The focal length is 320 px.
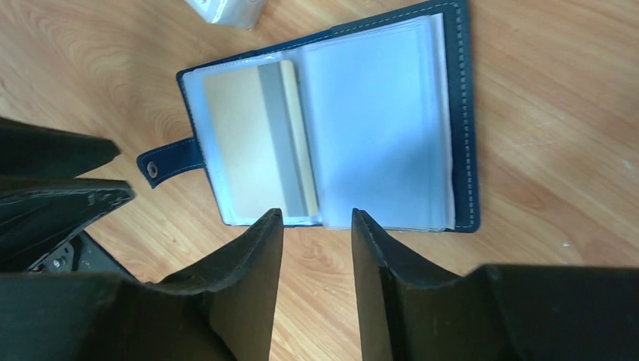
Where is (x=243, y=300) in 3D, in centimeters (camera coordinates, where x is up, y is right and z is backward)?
(-2.8, -1.7, -7.4)

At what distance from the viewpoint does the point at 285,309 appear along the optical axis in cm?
23.1

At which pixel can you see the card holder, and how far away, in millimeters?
(461,113), 137 millimeters

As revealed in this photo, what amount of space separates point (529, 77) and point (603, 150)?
4.0 centimetres

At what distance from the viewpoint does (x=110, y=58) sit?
0.738 feet

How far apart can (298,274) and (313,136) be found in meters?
0.10

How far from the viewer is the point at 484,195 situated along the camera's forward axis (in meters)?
0.15

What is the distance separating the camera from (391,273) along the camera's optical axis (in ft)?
0.25

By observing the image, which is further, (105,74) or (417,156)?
(105,74)

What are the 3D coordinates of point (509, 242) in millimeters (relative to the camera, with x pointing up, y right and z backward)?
(-30, 92, -152)

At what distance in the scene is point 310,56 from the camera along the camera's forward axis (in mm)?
153

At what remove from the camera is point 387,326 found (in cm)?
6.8

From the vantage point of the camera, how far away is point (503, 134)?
0.455 ft

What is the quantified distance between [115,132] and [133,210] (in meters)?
0.07

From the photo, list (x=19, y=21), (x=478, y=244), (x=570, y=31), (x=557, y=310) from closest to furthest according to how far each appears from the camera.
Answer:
(x=557, y=310) < (x=570, y=31) < (x=478, y=244) < (x=19, y=21)

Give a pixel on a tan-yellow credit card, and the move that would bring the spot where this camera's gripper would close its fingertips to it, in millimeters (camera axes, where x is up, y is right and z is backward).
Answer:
[249, 144], offset (38, -32, -33)

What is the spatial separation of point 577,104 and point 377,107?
0.08 metres

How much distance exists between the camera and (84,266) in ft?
1.08

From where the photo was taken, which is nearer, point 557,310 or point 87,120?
point 557,310
